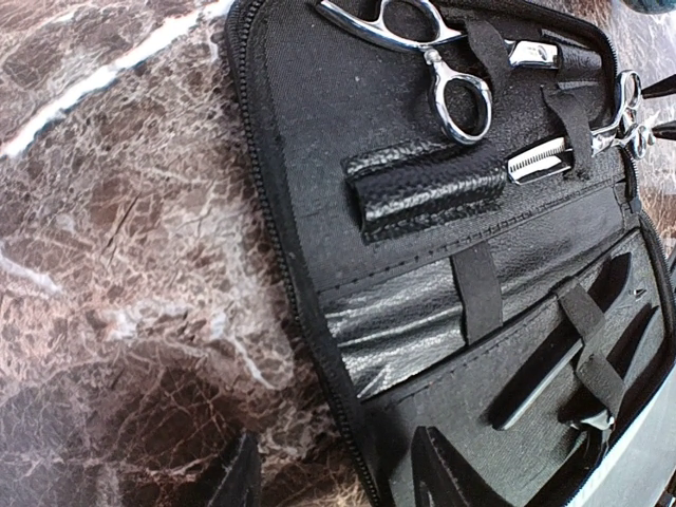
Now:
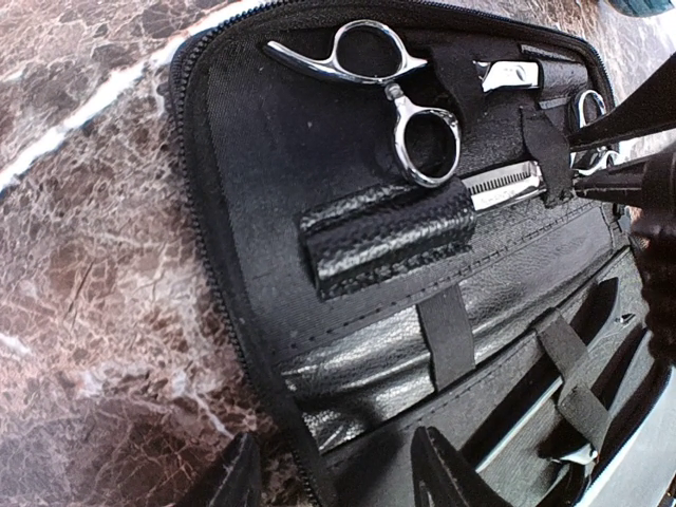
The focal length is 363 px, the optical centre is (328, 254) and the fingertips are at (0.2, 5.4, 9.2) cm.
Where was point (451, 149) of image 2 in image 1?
[483, 114]
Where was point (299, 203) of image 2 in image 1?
[347, 149]
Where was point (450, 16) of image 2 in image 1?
out of view
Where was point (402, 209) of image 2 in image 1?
[441, 163]
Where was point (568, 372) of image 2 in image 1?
[588, 336]
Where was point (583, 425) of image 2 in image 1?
[600, 391]
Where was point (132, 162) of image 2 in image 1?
[184, 102]
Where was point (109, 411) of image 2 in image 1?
[141, 354]
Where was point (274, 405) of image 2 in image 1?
[318, 345]
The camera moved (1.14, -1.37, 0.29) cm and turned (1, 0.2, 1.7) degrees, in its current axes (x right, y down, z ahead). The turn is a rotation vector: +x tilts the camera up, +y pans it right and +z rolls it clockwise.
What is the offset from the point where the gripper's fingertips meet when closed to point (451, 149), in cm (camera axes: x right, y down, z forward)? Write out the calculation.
Match in image 1: (483, 114)
Lens distortion: too large to triangulate
Estimated depth ≈ 10.5 cm
Right of the camera ≈ 3.8 cm
Down from the camera ≈ -3.3 cm
Offset = (right, down, depth) - fingertips = (3.8, -3.3, 10.5) - (0.2, 5.4, 9.2) = (3.6, -8.7, 1.3) cm
If I closed now, would that point be between the fingertips? no
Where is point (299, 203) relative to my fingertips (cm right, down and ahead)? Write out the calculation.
Match in image 1: (347, 149)
Lens distortion: small
Without the rotation = (347, 149) rotated by (-1, -0.2, -1.7) degrees = (343, 155)
Shift in y = 155 - 203 = -48 px
Pixels from centre = 155 - 254 = -99 px
Depth = (focal length * move down - pixels from centre * move ahead) / shift = (363 * (-1.37) - (-99) * 0.29) / (-48) = (-497.31 - (-28.71)) / (-48) = -468.6 / (-48) = 9.8 cm
Right of the camera = (x - centre x) * depth / focal length = (299 - 328) * 9.8 / 363 = -0.8 cm
Down from the camera = (y - centre y) * depth / focal length = (203 - 254) * 9.8 / 363 = -1.4 cm
Offset = (right, down, depth) - fingertips = (-0.8, -1.4, 9.8) - (0.2, 5.4, 9.2) = (-1.0, -6.8, 0.6) cm
If I closed now, would that point be between the fingertips? no
